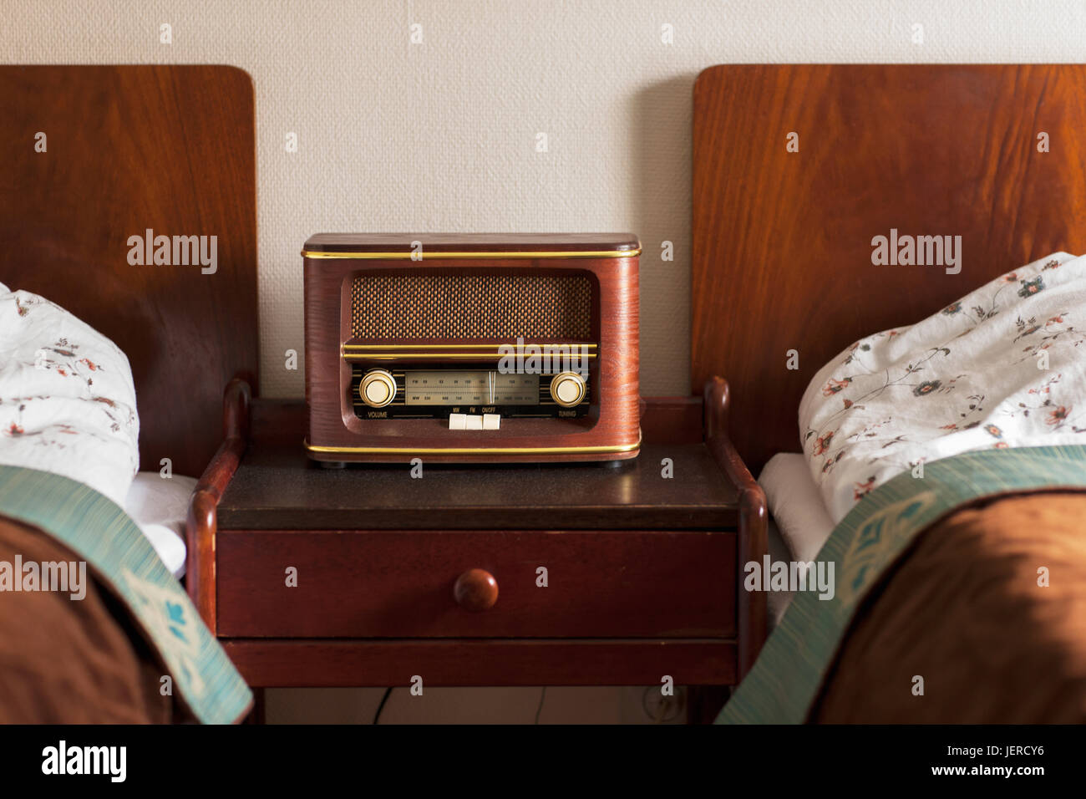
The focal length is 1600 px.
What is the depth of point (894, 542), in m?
1.22
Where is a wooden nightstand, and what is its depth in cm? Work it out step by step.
Location: (476, 541)
Opposite edges: (189, 563), (758, 559)
Span in pixels = √((758 − 189)² + (563 − 559)²) = 569 px
Actual span ≈ 50.5 cm
Depth = focal length × actual span / span in pixels = 1600 × 50.5 / 569 = 142.0 cm
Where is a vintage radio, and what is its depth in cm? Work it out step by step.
Location: (471, 348)
Opposite edges: (305, 344), (634, 348)
Span in pixels = √((634 − 305)² + (348 − 344)²) = 329 px
Actual span ≈ 30.9 cm
Depth = focal length × actual span / span in pixels = 1600 × 30.9 / 329 = 150.3 cm
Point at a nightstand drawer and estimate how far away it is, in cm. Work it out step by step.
Location: (438, 566)
Opposite edges: (220, 582), (733, 582)
Span in pixels = 733 − 220 = 513 px
Actual span ≈ 45.4 cm
Depth = focal length × actual span / span in pixels = 1600 × 45.4 / 513 = 141.6 cm
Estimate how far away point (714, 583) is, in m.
1.42
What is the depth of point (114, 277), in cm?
168.2
